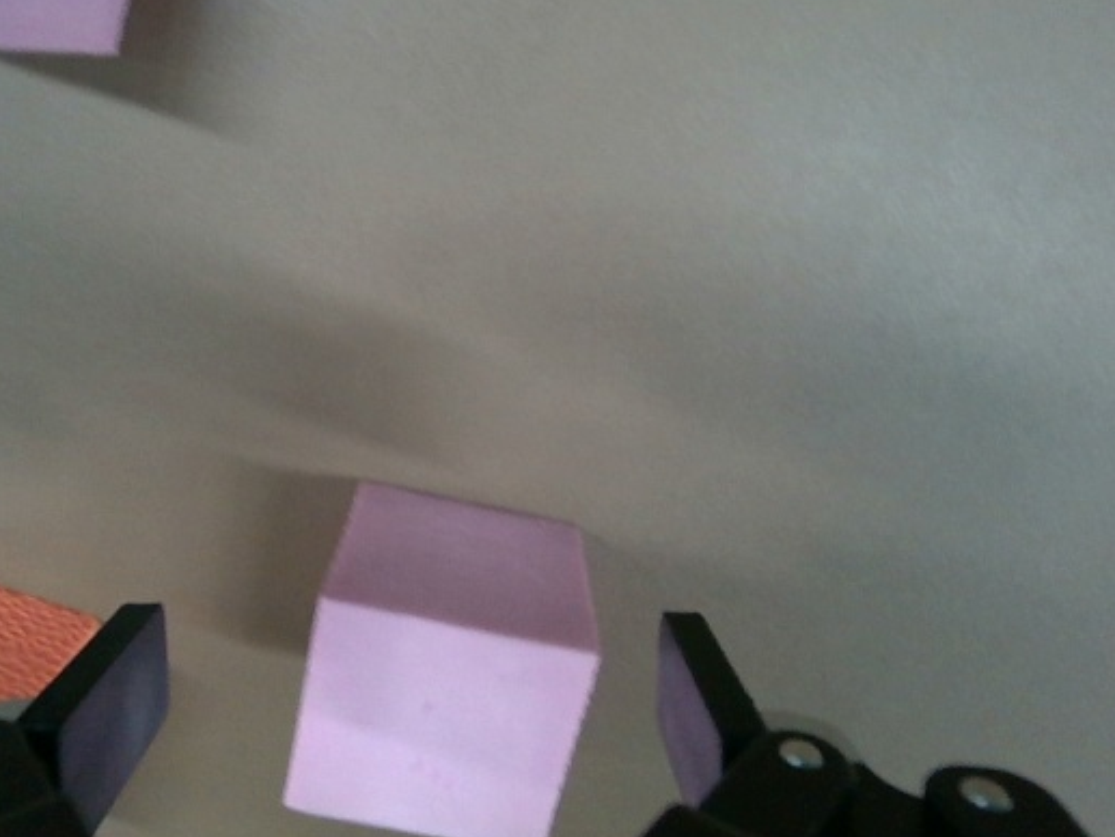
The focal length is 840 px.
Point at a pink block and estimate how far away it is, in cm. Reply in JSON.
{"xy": [451, 667], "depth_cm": 18.5}
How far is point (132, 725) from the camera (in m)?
0.135
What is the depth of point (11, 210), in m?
0.220
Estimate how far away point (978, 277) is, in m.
0.216
